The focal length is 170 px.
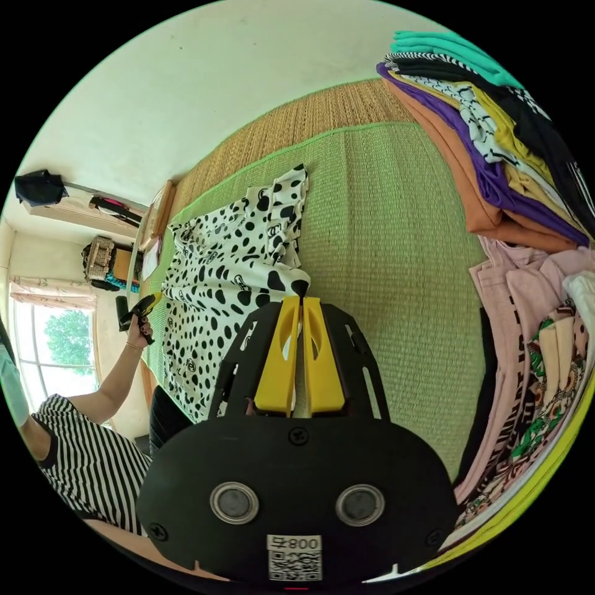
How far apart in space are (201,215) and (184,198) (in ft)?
1.314

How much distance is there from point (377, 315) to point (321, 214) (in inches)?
8.32

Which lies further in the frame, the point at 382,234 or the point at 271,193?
the point at 271,193

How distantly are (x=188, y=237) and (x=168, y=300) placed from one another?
0.285 meters

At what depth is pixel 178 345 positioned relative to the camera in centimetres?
57.4

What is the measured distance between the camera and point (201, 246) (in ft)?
1.708

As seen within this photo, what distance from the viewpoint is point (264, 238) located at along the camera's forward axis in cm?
37.0

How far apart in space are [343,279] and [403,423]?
0.834ft

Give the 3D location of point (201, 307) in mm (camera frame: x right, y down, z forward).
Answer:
(-291, 20, 472)

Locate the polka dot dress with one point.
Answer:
(230, 260)

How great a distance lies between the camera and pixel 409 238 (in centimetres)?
22.7

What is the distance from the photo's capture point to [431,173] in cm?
20.3

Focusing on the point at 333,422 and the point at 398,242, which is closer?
the point at 333,422

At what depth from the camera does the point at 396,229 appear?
0.239 meters

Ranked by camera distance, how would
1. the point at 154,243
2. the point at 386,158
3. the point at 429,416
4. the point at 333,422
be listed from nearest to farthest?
1. the point at 333,422
2. the point at 429,416
3. the point at 386,158
4. the point at 154,243

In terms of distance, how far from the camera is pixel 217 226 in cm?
48.9

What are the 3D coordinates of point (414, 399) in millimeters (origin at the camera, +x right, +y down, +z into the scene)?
(175, 148, 202)

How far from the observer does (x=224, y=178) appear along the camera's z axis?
0.526 meters
